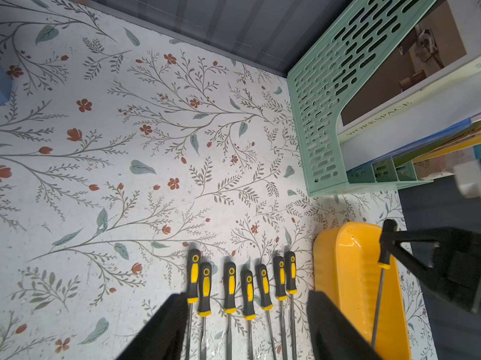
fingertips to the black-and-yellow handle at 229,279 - 205 millimetres
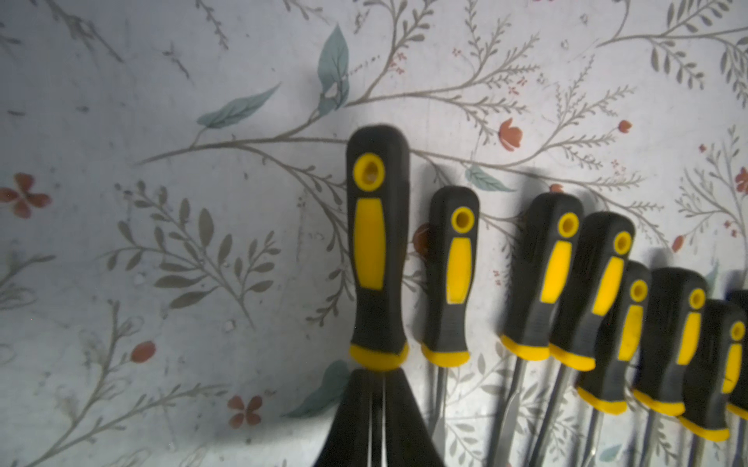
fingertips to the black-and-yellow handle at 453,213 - 63 millimetres
